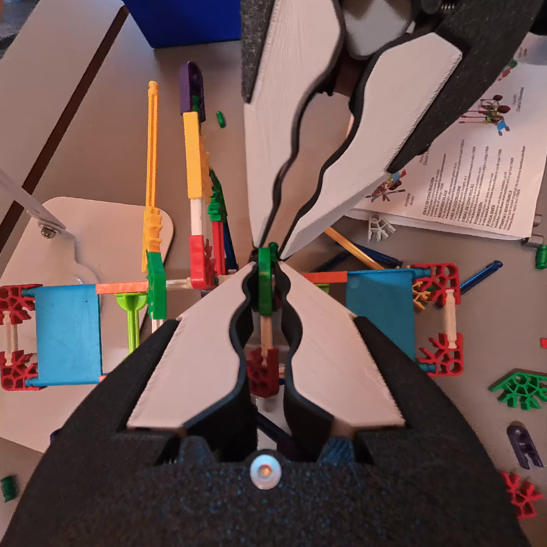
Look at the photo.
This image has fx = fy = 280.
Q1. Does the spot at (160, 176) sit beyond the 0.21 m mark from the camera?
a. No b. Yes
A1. b

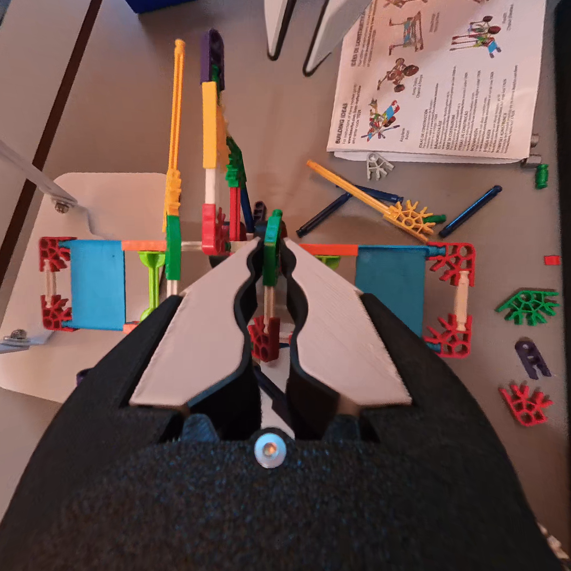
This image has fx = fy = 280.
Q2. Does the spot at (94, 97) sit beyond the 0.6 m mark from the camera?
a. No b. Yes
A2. a

